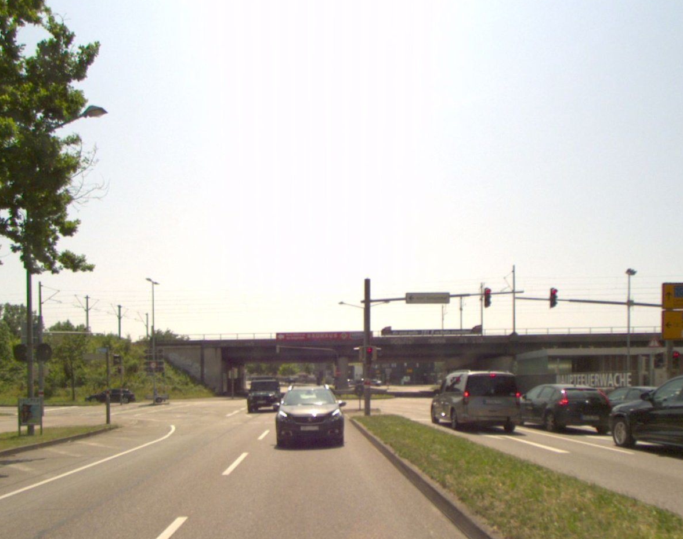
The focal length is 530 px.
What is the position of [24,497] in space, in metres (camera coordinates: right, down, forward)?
(-5.14, 3.61, 7.70)

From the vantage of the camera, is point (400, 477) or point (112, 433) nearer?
point (400, 477)

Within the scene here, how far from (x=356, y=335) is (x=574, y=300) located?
41.5m

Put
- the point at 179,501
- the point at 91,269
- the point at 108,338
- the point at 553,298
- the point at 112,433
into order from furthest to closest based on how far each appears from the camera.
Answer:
the point at 108,338
the point at 553,298
the point at 112,433
the point at 91,269
the point at 179,501

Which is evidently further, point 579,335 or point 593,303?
point 579,335

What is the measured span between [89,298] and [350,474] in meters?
79.8

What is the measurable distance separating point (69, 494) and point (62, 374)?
5969 cm

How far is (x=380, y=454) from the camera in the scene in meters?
11.0

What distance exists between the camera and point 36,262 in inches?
557

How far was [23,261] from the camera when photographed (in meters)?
12.6

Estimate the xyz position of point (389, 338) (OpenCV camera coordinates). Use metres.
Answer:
(5.63, 8.52, 64.72)

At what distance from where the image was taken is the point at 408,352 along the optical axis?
218 feet

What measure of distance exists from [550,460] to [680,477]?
7.18ft

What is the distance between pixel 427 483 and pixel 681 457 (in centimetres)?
737

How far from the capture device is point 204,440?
50.5 ft

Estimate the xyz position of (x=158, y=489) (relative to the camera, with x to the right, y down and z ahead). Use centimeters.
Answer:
(-303, 355, 796)

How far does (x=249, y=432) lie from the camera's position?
57.6 ft

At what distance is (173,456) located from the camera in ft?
39.3

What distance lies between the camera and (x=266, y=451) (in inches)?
491

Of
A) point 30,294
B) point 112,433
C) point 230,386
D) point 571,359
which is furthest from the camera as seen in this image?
point 230,386

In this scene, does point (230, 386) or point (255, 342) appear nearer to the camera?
point (255, 342)

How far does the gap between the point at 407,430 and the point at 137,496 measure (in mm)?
8679

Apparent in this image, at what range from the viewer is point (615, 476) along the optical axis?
842 cm
